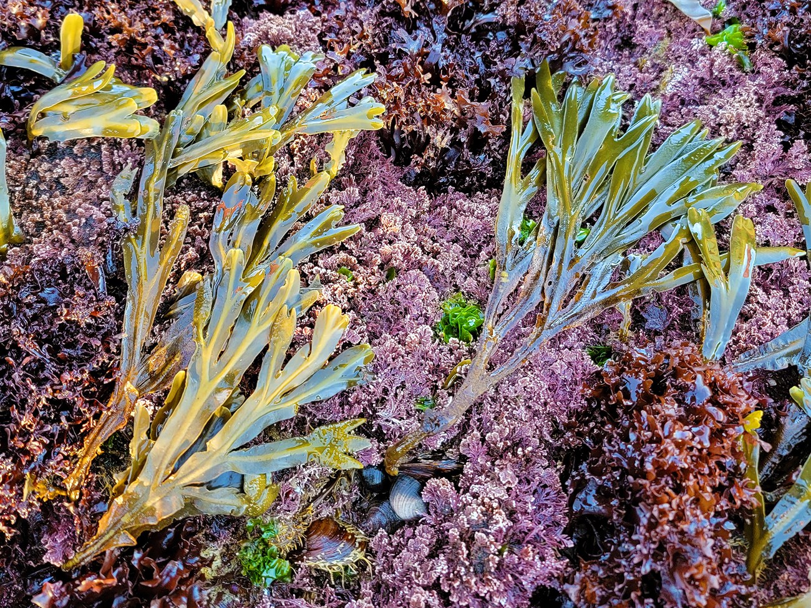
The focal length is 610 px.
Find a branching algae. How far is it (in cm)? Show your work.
Pixel: (205, 156)
Edges: (65, 483), (309, 55)
Span in the image = √((309 - 65)² + (483 - 55)²) = 493 px
Real span ≈ 19.3 cm
Distance = focal length × real span / span in the image = 610 × 19.3 / 493 = 23.9 cm
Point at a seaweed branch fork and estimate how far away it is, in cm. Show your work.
Pixel: (592, 205)
Edges: (395, 471), (657, 105)
Span in the image = √((657 - 395)² + (471 - 105)²) = 450 px
Real span ≈ 18.1 cm
Distance = focal length × real span / span in the image = 610 × 18.1 / 450 = 24.5 cm
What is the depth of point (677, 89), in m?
0.292
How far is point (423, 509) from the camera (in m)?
0.224
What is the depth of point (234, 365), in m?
0.216
